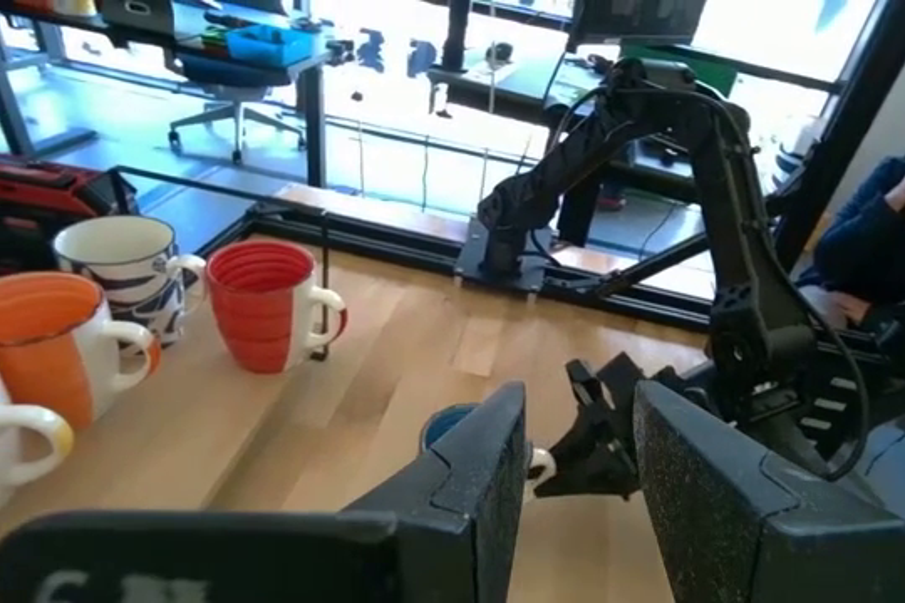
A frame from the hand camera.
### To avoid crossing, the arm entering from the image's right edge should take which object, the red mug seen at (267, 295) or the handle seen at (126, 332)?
the red mug

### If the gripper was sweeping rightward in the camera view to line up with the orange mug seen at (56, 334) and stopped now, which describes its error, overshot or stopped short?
overshot

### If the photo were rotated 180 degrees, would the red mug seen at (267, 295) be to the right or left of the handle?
left

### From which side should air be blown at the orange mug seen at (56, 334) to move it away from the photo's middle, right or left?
right

